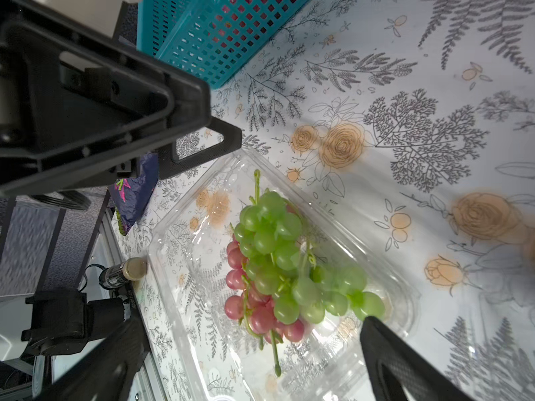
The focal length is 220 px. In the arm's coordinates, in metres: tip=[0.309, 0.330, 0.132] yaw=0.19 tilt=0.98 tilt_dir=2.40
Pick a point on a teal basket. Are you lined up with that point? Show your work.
Teal basket: pixel (206, 36)
Going straight down, the gripper lands at: (330, 306)
Gap right in the picture ≈ -0.103 m
Gap up in the picture ≈ 0.261 m
Picture right, in the arm's axes = (cos(yaw), sin(yaw)) = (cos(0.19), sin(0.19)) = (0.982, 0.189)
Picture up, in the arm's axes = (-sin(yaw), cos(yaw)) = (-0.189, 0.982)
Move = gap right × picture right + gap up × picture up = -0.103 × (0.982, 0.189) + 0.261 × (-0.189, 0.982) = (-0.150, 0.237) m
New position = tip + move = (0.309, 0.330) + (-0.150, 0.237) = (0.159, 0.567) m
Length of the move = √((-0.150)² + 0.237²) = 0.280 m
Lined up (within 0.02 m)? 0.280 ≥ 0.02, so no
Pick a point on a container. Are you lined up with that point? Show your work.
Container: pixel (322, 362)
Going straight down, the gripper lands at: (330, 306)
Gap right in the picture ≈ -0.026 m
Gap up in the picture ≈ -0.047 m
Picture right, in the arm's axes = (cos(yaw), sin(yaw)) = (cos(0.19), sin(0.19)) = (0.982, 0.189)
Picture up, in the arm's axes = (-sin(yaw), cos(yaw)) = (-0.189, 0.982)
Move = gap right × picture right + gap up × picture up = -0.026 × (0.982, 0.189) + (-0.047) × (-0.189, 0.982) = (-0.017, -0.051) m
New position = tip + move = (0.309, 0.330) + (-0.017, -0.051) = (0.292, 0.279) m
Length of the move = √((-0.017)² + (-0.051)²) = 0.054 m
Lined up (within 0.02 m)? 0.054 ≥ 0.02, so no
